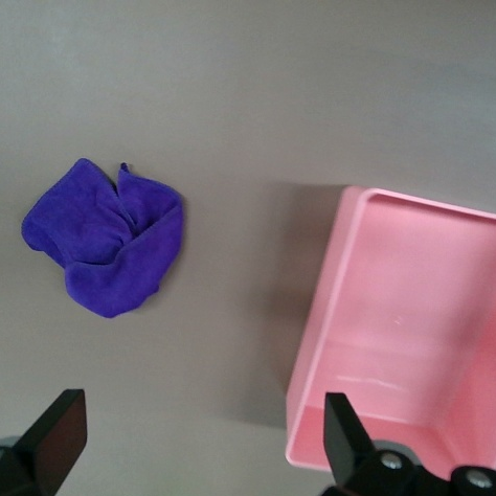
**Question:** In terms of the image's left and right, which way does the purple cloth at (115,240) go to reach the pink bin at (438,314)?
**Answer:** right

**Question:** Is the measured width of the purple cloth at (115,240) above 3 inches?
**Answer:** Yes.

